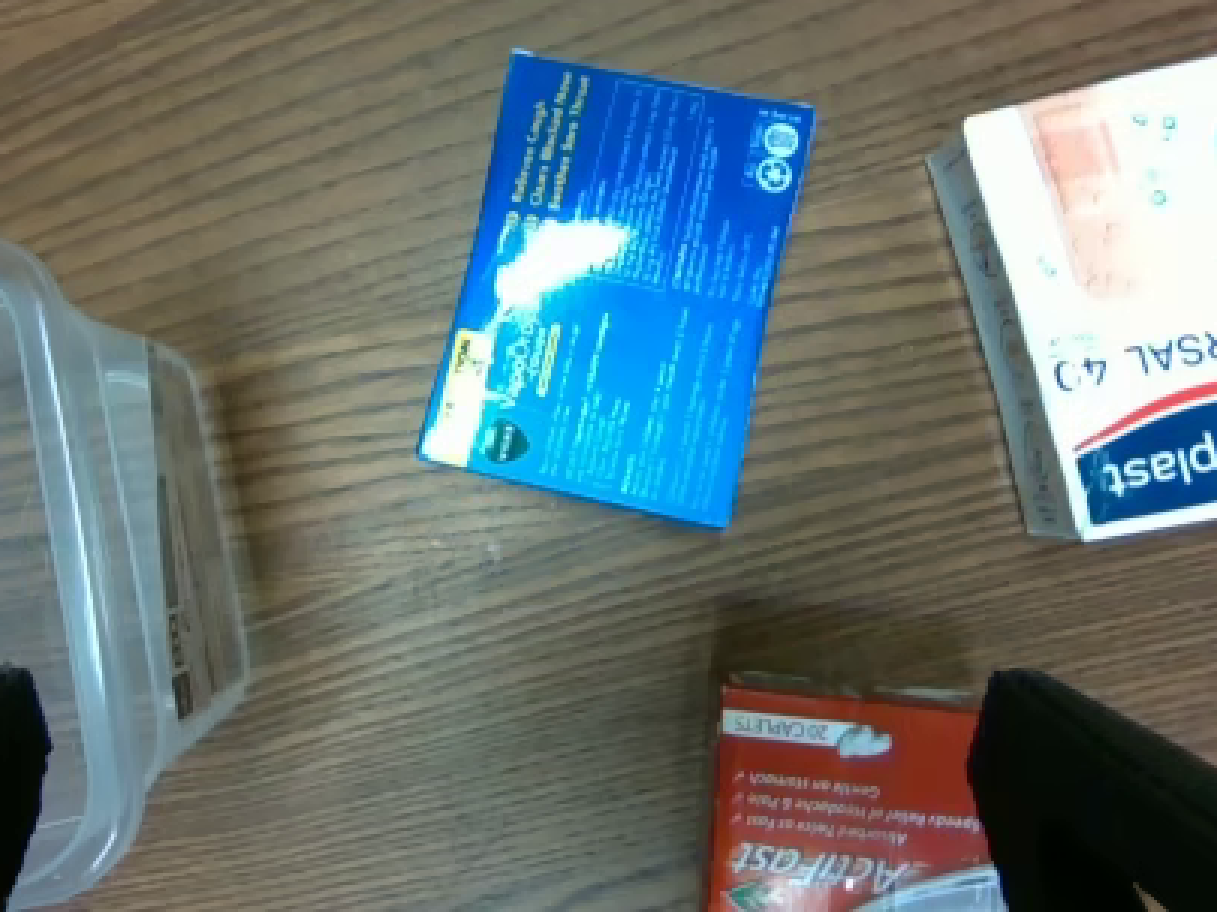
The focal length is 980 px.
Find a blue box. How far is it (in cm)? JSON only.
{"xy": [646, 170], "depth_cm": 25.4}
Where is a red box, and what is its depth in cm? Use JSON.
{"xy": [847, 832], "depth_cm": 23.0}
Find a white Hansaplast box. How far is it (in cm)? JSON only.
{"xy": [1203, 386], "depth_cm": 22.7}
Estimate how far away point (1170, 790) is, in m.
0.068
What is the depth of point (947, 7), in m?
0.279
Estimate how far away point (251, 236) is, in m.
0.297
